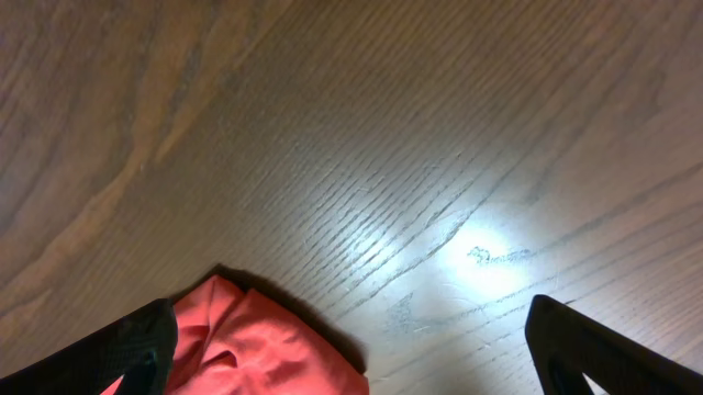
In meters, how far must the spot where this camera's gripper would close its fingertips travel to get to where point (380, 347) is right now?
0.20

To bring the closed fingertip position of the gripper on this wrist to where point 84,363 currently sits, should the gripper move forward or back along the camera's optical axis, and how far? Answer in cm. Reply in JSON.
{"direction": "back", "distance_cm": 3.0}

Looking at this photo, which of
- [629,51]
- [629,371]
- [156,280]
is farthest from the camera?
[156,280]

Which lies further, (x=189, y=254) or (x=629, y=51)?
(x=189, y=254)

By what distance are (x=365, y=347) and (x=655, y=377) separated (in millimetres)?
235

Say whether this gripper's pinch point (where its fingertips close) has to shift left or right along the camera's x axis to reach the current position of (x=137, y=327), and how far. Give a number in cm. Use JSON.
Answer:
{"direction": "left", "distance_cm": 4.8}

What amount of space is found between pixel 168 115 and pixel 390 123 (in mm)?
128

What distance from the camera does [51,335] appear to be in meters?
0.28

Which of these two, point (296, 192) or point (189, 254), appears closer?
point (296, 192)

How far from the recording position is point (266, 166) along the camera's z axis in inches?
8.48

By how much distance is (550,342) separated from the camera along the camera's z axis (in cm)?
8.3

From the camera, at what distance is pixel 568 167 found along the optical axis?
8.24 inches

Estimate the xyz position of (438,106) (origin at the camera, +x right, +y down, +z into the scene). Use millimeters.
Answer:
(50, -50, 198)

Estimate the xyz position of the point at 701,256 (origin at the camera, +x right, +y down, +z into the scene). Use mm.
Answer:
(229, 39, 230)

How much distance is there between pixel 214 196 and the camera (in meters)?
0.23

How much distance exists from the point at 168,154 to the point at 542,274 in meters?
0.25

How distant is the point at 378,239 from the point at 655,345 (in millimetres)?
224

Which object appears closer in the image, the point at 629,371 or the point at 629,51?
the point at 629,371

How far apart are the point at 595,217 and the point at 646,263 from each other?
54mm

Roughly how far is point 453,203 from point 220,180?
0.475 feet

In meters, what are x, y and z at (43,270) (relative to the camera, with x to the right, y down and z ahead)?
(-0.218, 0.053, 0.253)

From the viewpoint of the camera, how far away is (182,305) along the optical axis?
0.25 metres

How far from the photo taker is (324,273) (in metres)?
0.24

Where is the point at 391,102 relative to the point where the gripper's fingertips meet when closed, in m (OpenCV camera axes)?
(0.024, -0.087, 0.103)

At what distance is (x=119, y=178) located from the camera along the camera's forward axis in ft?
0.73

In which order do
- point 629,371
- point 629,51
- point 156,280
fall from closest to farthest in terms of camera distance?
point 629,371
point 629,51
point 156,280

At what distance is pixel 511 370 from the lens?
27.6 centimetres
